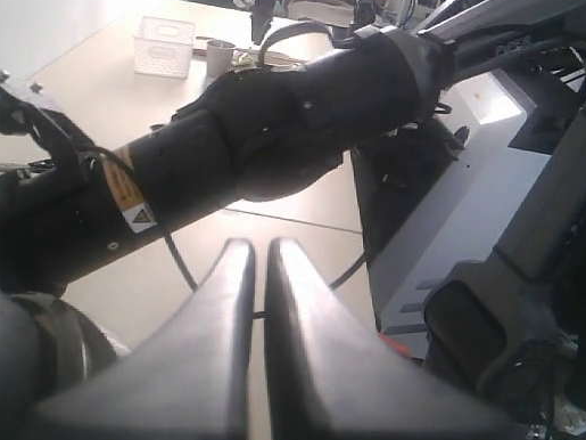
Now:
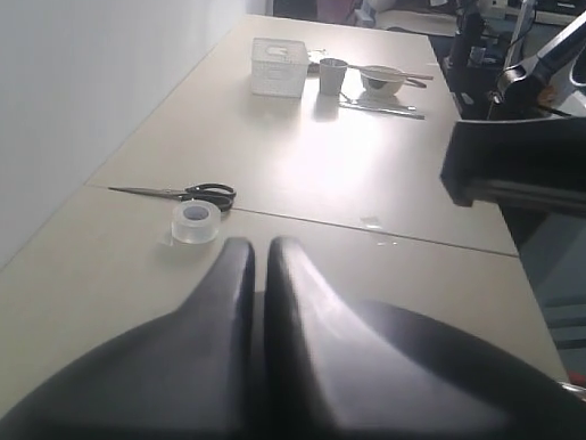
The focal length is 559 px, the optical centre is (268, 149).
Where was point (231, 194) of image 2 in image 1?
hidden
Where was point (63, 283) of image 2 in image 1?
out of view
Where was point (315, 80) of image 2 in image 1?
[203, 61]
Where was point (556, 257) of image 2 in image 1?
[429, 240]
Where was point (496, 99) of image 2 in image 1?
hidden
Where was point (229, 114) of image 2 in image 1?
[103, 91]
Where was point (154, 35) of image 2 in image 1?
[15, 4]
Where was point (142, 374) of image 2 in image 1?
on the gripper
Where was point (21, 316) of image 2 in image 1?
out of view
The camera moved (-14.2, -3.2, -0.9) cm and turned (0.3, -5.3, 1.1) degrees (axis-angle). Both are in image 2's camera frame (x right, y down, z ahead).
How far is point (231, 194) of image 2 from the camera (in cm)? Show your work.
In image 1: hidden, so can't triangulate
Depth ≈ 85.5 cm
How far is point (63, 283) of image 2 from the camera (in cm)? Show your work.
In image 1: out of view, so can't triangulate
Depth ≈ 67.0 cm
